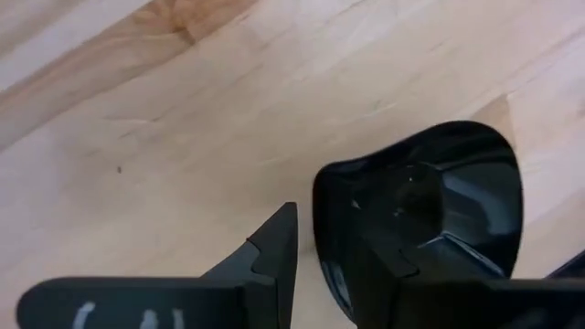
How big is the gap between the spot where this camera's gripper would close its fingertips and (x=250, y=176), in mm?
30

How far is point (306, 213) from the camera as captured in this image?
0.12 meters

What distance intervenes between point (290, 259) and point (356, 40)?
0.08m

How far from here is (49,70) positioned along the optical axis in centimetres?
8.2

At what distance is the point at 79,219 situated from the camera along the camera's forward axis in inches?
3.85

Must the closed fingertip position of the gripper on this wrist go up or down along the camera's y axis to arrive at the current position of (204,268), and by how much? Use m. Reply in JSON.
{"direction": "down", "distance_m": 0.021}

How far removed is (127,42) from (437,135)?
4.56 inches

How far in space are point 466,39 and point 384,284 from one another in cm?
10.2

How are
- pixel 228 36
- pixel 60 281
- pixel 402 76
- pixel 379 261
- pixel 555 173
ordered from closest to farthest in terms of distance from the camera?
pixel 60 281
pixel 379 261
pixel 228 36
pixel 402 76
pixel 555 173

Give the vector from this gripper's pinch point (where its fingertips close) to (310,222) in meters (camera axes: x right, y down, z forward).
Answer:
(-0.004, 0.004, 0.015)

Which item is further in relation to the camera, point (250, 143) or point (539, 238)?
point (539, 238)

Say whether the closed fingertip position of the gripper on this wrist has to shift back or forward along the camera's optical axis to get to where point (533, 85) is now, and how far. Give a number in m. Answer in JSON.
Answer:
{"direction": "forward", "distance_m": 0.022}

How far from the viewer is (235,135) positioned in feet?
0.34

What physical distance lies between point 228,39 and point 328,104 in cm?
4.1

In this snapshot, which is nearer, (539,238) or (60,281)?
(60,281)

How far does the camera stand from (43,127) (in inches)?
3.39

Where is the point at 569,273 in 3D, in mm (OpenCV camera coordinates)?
(174, 68, 186)

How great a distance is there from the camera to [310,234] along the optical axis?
126 millimetres

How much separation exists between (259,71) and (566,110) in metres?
0.15

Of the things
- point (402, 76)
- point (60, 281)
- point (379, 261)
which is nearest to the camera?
point (60, 281)

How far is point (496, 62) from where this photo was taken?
122 mm

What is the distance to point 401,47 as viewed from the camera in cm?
10.8

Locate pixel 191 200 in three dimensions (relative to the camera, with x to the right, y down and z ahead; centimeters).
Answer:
(-3.7, 1.2, 10.6)

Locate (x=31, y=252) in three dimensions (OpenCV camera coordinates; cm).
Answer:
(-8.7, 2.9, 9.7)

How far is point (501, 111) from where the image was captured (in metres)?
0.13

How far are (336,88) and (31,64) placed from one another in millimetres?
91

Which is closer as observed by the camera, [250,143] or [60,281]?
[60,281]
